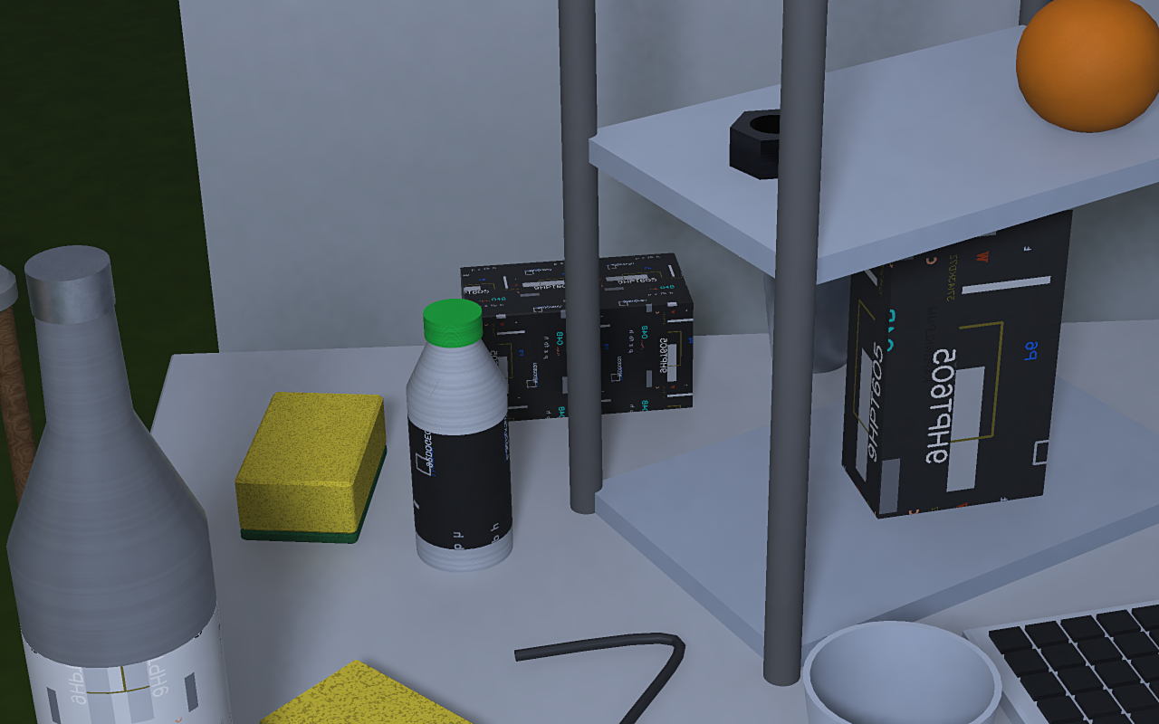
Which object has the greater depth, the bottle located at (108, 531) or the sponge located at (311, 468)? Answer in a sentence. Answer: I'd go with the sponge.
Calculate the distance from the sponge located at (311, 468) to the bottle located at (108, 531). No need to be exact. Answer in a sentence. Answer: My estimate is 36 cm.
Estimate the camera's range to the box located at (628, 333). No need to be exact. Answer in a sentence. Answer: It's about 122 cm away.
